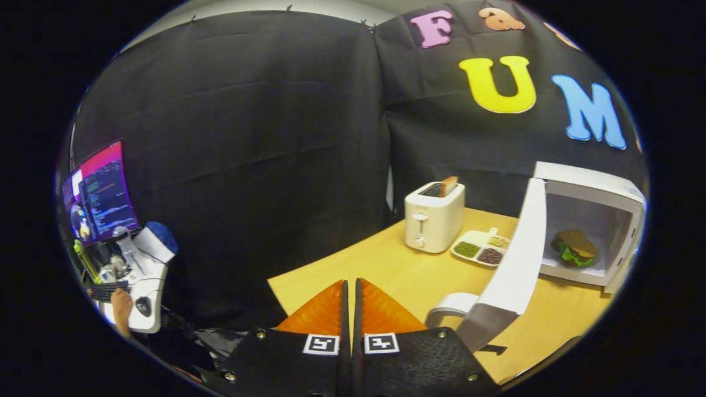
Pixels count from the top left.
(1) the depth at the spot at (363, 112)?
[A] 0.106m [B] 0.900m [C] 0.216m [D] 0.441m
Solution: B
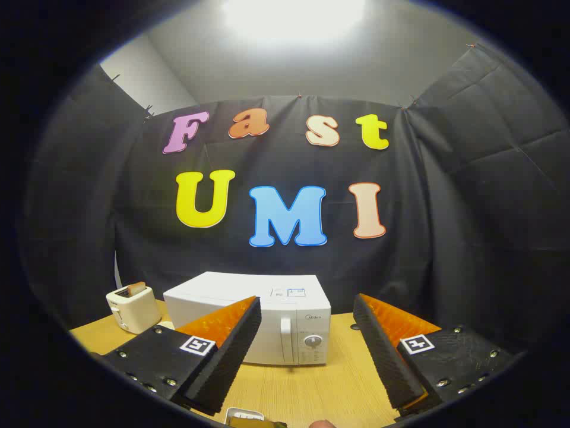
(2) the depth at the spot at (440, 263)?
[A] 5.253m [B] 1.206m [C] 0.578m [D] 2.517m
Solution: C
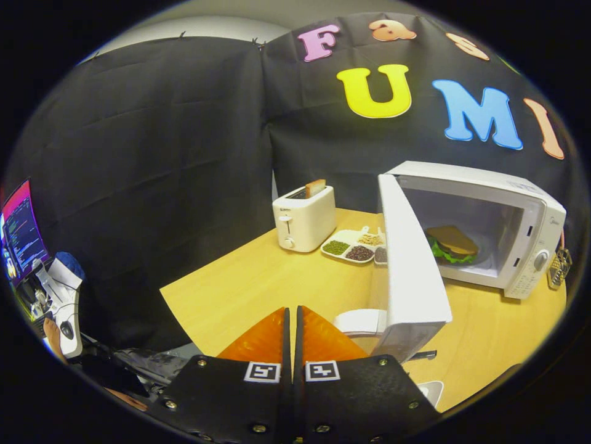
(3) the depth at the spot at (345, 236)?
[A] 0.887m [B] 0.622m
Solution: B
